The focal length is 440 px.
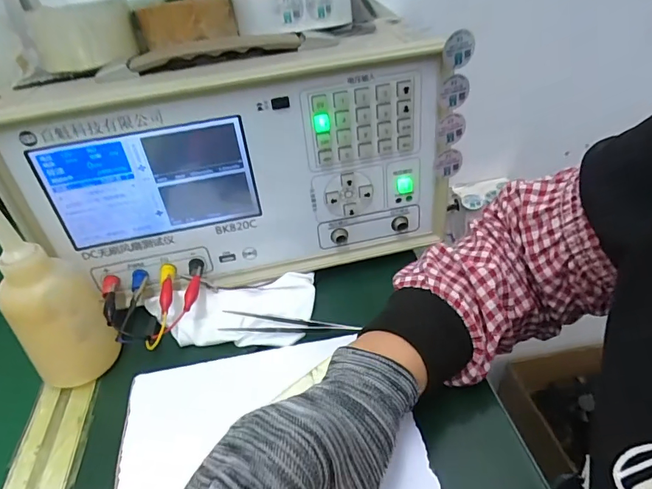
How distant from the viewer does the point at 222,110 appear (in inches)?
13.05

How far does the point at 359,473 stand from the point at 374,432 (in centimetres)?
2.2

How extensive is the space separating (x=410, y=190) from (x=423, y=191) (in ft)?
0.06

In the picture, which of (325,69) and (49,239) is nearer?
(325,69)

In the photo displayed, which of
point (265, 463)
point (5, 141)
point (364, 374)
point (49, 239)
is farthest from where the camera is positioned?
point (49, 239)

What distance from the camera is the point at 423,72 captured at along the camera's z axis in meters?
0.34

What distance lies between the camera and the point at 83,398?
347 mm

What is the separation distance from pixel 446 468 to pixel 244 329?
0.629 feet

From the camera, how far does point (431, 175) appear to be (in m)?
0.40

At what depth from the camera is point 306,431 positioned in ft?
0.67

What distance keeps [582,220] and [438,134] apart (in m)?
0.14

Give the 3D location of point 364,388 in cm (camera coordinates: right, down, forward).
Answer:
(2.1, 8.0, 24.7)

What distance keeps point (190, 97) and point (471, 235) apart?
23.6cm

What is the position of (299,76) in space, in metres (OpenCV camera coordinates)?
(-0.019, -0.122, 0.324)

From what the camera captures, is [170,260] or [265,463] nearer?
[265,463]

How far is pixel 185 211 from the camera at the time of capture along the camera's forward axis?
375mm

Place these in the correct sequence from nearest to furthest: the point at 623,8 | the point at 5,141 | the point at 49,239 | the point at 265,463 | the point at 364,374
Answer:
the point at 265,463
the point at 364,374
the point at 5,141
the point at 49,239
the point at 623,8

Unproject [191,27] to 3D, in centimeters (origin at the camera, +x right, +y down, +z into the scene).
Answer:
(-11.2, -18.1, 37.0)

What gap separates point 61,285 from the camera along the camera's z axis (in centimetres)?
32.6

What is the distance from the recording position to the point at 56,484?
0.967 ft

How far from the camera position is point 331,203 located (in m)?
0.39

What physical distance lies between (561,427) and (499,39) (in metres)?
0.74
